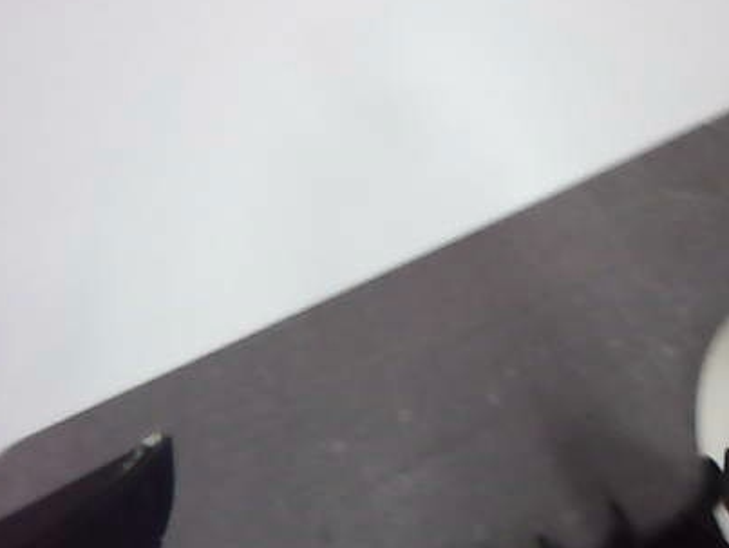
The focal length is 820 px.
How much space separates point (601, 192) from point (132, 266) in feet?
1.572

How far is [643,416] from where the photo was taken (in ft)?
2.078

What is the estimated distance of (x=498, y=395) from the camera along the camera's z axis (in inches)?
27.71

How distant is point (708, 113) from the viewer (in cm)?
86.0

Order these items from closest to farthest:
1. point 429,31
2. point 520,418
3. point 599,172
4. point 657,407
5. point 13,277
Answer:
point 657,407 → point 520,418 → point 429,31 → point 13,277 → point 599,172

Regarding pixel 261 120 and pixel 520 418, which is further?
pixel 261 120

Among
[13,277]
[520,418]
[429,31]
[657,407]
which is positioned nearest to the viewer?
[657,407]

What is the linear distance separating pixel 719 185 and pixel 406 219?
12.48 inches

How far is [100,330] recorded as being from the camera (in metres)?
0.863

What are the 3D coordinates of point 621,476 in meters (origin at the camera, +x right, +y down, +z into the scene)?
(0.194, 0.154, 0.603)

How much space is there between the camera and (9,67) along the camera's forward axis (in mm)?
720

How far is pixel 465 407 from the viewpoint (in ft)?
2.319

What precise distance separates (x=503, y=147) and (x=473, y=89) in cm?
7.4

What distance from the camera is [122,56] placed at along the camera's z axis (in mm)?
731

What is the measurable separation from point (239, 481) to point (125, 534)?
0.648 meters

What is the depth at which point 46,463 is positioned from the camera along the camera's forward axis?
85.7 centimetres

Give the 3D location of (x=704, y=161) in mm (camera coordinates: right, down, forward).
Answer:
(350, -116, 820)

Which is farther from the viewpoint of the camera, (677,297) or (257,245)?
(257,245)

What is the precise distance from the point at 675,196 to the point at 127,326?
569mm

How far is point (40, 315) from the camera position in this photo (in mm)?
843

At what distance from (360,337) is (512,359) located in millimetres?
166

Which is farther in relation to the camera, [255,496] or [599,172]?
[599,172]

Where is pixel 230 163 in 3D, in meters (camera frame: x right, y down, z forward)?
(-0.124, -0.103, 0.793)
